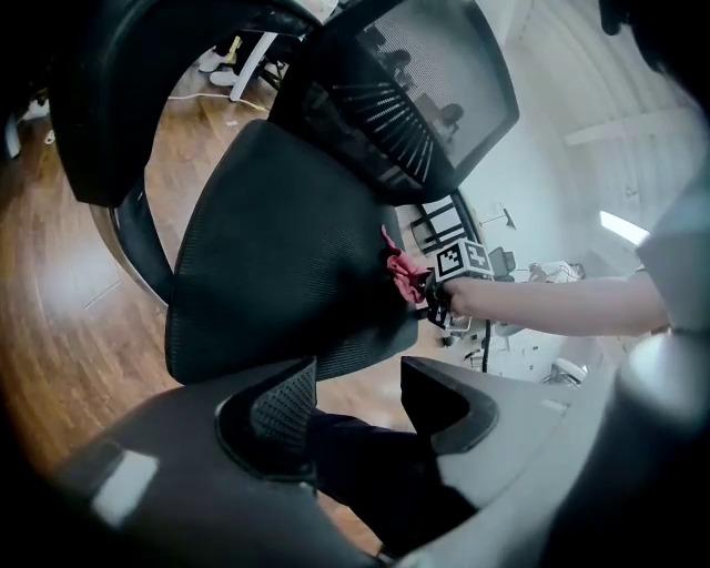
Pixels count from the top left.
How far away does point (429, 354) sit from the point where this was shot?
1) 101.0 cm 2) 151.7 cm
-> 2
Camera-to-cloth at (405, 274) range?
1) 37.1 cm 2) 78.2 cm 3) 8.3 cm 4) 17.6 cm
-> 1
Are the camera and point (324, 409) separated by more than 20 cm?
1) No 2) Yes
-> 2
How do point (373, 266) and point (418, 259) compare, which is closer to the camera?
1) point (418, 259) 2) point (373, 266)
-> 2
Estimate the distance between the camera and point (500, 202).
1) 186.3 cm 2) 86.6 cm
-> 1
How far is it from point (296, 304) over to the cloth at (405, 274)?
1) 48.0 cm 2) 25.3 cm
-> 2
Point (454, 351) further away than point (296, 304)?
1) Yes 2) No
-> 1
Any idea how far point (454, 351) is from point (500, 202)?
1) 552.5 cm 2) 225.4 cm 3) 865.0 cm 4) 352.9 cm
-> 2
